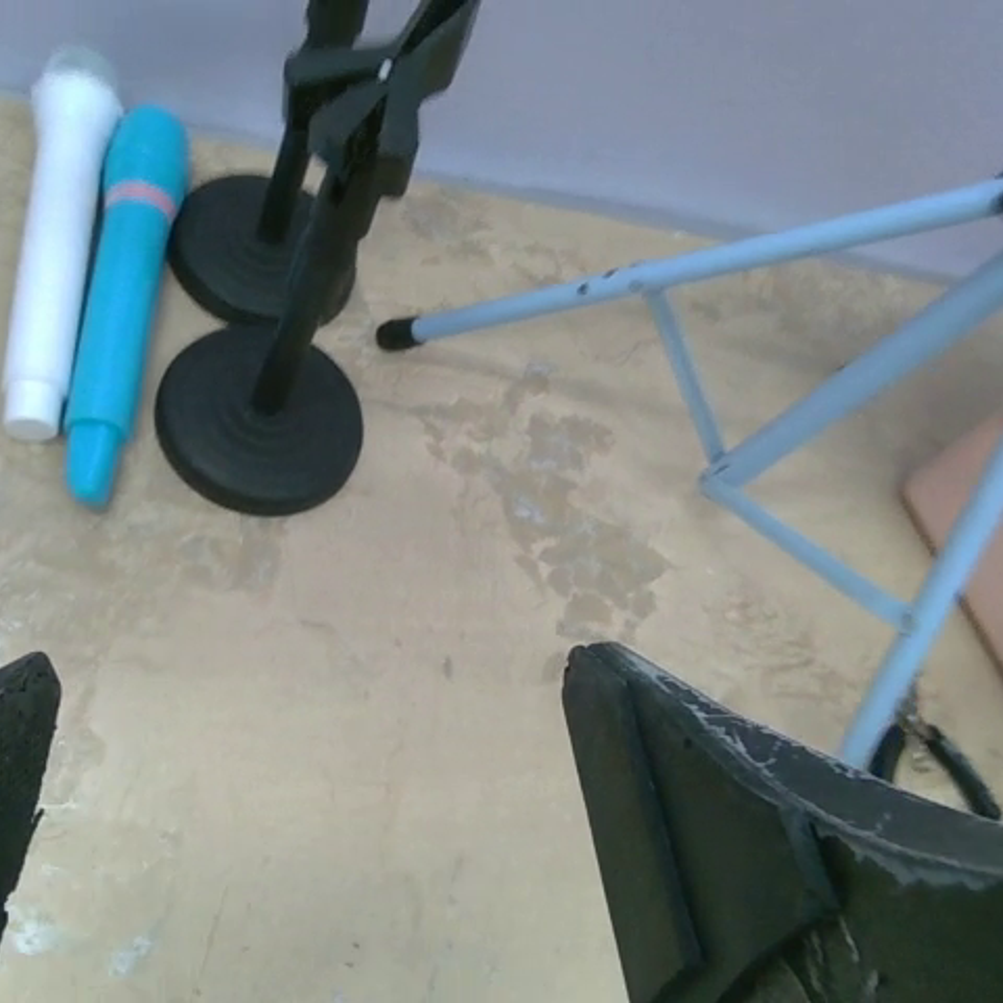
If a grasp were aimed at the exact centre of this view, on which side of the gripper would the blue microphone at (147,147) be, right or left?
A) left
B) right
A
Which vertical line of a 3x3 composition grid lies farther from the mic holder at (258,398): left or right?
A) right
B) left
A
